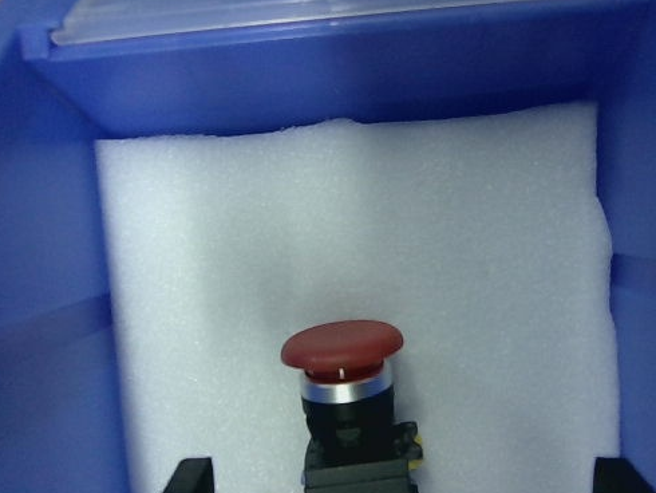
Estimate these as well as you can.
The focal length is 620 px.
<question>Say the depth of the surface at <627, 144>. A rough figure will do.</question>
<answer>Depth: 18 centimetres.</answer>
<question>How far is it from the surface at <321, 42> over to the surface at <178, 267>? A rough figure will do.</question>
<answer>Just about 9 centimetres.</answer>
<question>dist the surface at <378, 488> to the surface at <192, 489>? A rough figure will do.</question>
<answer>My estimate is 7 centimetres.</answer>
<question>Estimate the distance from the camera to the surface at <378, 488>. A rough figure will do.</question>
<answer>I'd say 19 centimetres.</answer>
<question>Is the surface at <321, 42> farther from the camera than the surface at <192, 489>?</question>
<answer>yes</answer>
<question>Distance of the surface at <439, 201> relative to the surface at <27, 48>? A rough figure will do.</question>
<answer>About 13 centimetres.</answer>
